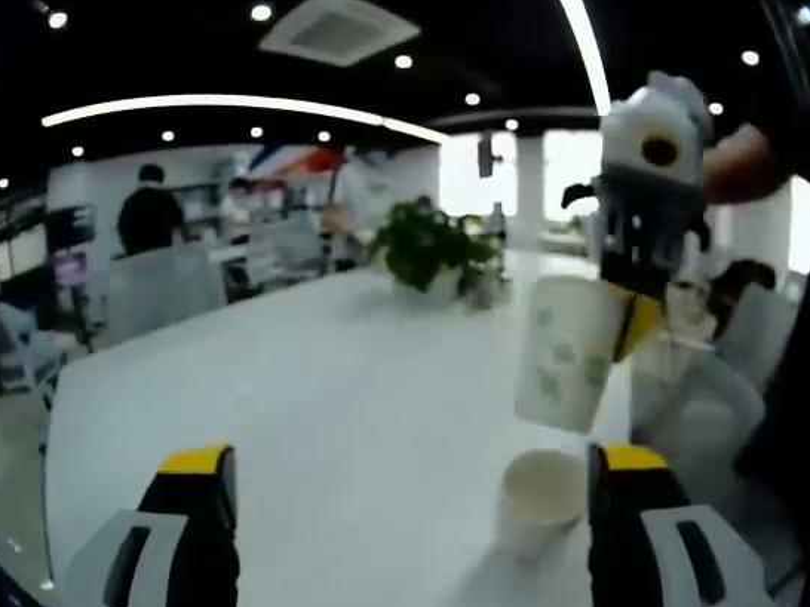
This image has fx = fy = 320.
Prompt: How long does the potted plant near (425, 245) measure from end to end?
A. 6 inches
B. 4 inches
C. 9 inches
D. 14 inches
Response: D

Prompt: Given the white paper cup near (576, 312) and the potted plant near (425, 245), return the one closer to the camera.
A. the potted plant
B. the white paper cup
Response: B

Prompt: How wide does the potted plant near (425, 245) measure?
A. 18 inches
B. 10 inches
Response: B

